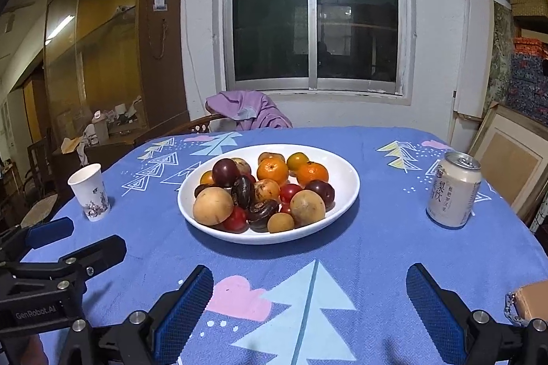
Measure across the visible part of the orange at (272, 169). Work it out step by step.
Physical size: about 4.5 cm
Edge pixels: (258, 166), (288, 173)
Size in pixels = sqrt((288 - 258)^2 + (173 - 166)^2) = 31 px
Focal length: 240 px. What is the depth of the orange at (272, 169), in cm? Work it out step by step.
Distance from the camera = focal length * physical size / size in pixels = 240 * 4.5 / 31 = 34.8 cm
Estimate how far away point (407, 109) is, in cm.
130.4
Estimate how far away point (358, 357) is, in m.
0.161
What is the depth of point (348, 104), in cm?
133.2
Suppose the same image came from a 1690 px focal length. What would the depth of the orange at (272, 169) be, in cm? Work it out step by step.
Distance from the camera = focal length * physical size / size in pixels = 1690 * 4.5 / 31 = 245.3 cm
